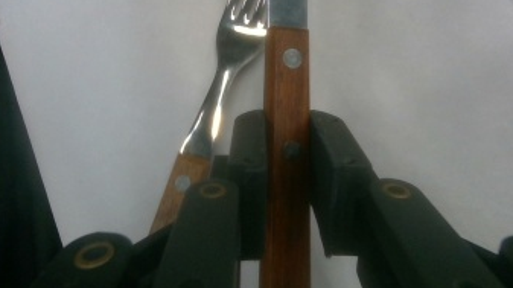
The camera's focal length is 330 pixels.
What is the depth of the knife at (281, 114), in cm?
8.4
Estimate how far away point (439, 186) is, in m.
0.130
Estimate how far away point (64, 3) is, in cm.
16.2
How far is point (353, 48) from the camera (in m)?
0.145
